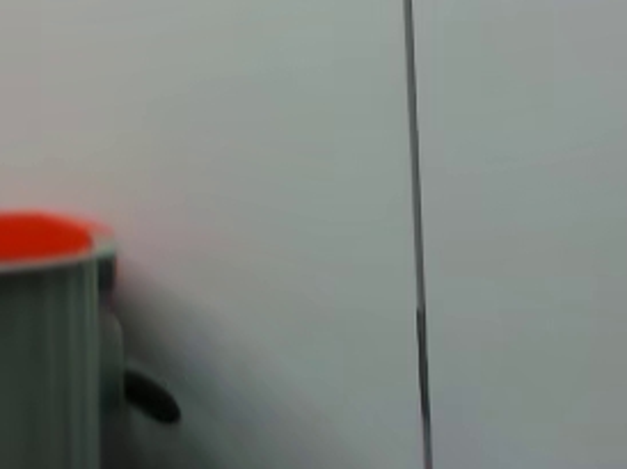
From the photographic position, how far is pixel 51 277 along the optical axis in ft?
1.737

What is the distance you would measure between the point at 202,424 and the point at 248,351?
0.051 m

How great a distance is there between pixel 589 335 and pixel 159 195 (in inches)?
8.66

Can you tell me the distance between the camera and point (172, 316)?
664 millimetres

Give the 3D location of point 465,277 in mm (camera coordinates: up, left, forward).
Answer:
(-18, -63, 570)

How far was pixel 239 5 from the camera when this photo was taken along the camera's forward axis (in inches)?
23.81

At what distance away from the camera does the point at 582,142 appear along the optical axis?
532 millimetres

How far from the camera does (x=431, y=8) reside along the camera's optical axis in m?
0.557

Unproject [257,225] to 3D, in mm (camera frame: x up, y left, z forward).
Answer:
(4, 25, 624)

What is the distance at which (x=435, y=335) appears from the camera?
1.913 ft

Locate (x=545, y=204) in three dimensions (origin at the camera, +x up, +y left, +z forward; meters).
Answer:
(0.012, -0.092, 0.545)

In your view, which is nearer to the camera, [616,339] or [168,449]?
[616,339]

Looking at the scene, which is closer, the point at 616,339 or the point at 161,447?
the point at 616,339

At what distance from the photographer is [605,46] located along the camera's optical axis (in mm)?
520

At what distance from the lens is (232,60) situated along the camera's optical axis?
2.009 ft

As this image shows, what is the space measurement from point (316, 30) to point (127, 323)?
7.36 inches

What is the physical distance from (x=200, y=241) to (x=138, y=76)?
0.081 meters

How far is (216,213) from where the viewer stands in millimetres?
635

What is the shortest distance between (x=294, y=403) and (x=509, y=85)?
0.601ft

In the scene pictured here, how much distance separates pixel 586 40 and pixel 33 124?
0.294m
